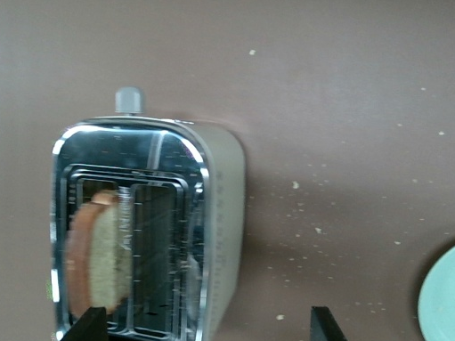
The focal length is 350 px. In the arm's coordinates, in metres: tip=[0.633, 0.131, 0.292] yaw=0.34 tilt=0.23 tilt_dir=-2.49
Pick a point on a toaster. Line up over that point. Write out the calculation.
Toaster: pixel (174, 173)
Going straight down, the gripper lands at: (274, 194)
Gap right in the image ≈ -0.063 m
Gap up in the image ≈ 0.052 m
Image right, in the arm's axes = (cos(yaw), sin(yaw)) = (cos(0.34), sin(0.34)) = (0.943, 0.333)
Image up, in the arm's axes = (-sin(yaw), cos(yaw)) = (-0.333, 0.943)
Move = gap right · image right + gap up · image up = -0.063 · (0.943, 0.333) + 0.052 · (-0.333, 0.943) = (-0.077, 0.028) m
Target = tip + move = (0.633, 0.131) + (-0.077, 0.028) = (0.556, 0.159) m
Length of the move = √((-0.077)² + 0.028²) = 0.082 m
Already lined up (within 0.02 m)? 0.082 ≥ 0.02, so no
